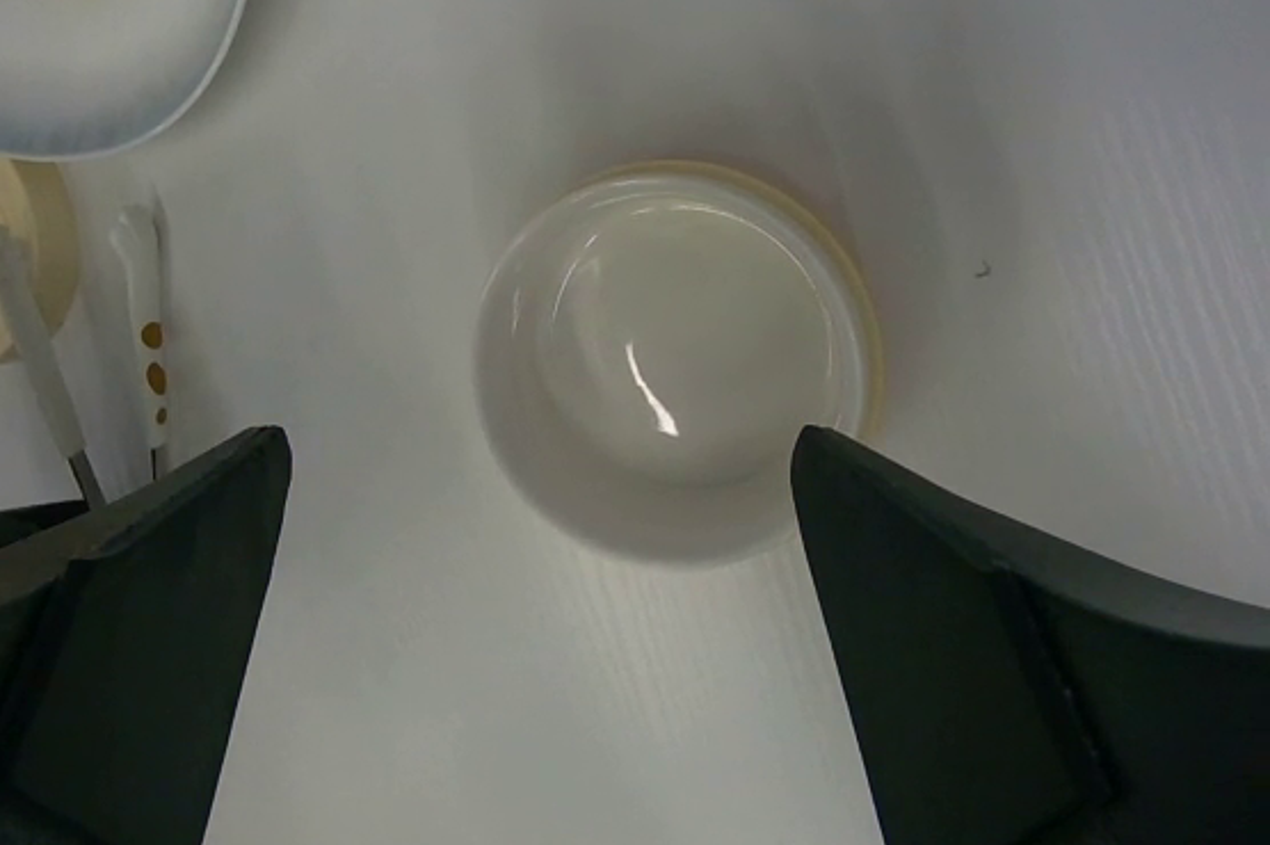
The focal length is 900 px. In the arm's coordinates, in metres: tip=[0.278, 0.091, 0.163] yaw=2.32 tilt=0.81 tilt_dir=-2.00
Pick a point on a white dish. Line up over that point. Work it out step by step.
White dish: at (672, 320)
Going straight down, the gripper lands at: (716, 334)
Error right in the picture ≈ -0.014 m
Error up in the picture ≈ 0.004 m
Picture right, in the arm's axes = (cos(yaw), sin(yaw)) = (cos(2.32), sin(2.32)) = (-0.681, 0.732)
Picture up, in the arm's axes = (-sin(yaw), cos(yaw)) = (-0.732, -0.681)
Move = error right × picture right + error up × picture up = -0.014 × (-0.681, 0.732) + 0.004 × (-0.732, -0.681) = (0.007, -0.013) m
New position = tip + move = (0.278, 0.091) + (0.007, -0.013) = (0.285, 0.078) m
Length of the move = √(0.007² + (-0.013)²) = 0.015 m
Lined up to begin with (within 0.02 m)? 0.015 < 0.02, so yes
